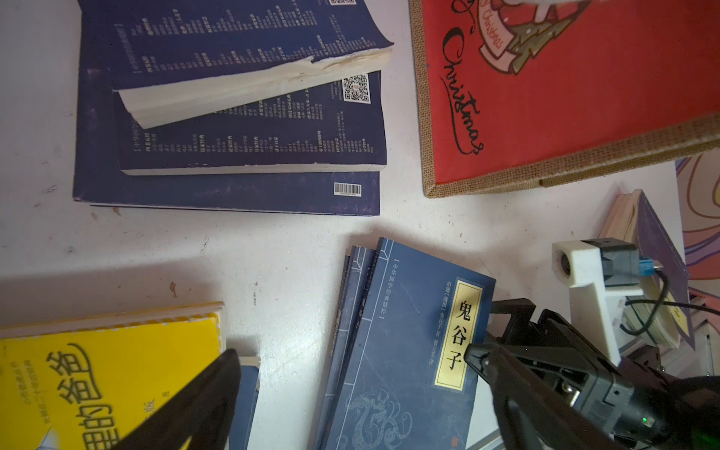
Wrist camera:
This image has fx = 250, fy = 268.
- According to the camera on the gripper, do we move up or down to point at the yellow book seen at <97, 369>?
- Down
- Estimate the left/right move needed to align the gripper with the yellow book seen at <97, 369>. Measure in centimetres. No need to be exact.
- 15 centimeters to the left
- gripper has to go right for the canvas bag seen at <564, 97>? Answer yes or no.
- Yes
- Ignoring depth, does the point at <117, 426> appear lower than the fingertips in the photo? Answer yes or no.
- Yes
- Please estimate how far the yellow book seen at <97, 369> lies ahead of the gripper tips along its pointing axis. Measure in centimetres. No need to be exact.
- Approximately 3 centimeters
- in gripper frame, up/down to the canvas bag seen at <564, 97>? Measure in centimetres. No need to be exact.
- 8 centimeters up
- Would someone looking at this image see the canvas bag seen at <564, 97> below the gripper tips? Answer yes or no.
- No
